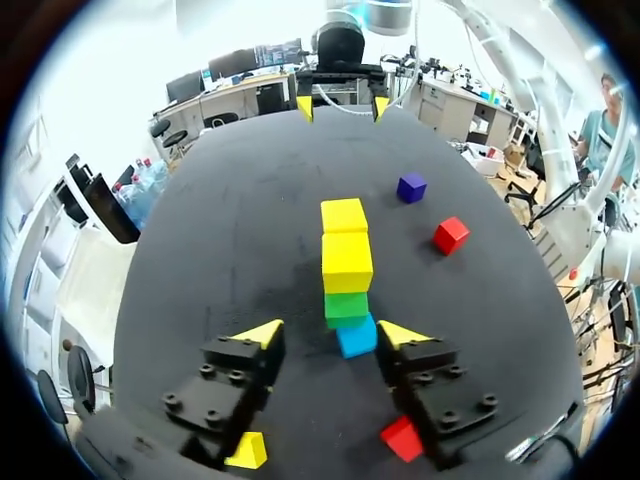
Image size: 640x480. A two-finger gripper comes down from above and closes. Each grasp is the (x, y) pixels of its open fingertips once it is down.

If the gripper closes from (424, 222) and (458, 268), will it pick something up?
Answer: Yes

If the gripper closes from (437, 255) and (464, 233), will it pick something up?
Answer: Yes

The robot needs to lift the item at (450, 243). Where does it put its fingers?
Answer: [[430, 228], [454, 260]]

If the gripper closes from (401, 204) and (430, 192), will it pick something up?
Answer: Yes

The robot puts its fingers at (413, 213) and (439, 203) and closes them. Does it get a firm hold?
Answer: No

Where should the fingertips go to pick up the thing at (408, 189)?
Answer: [[393, 190], [426, 197]]

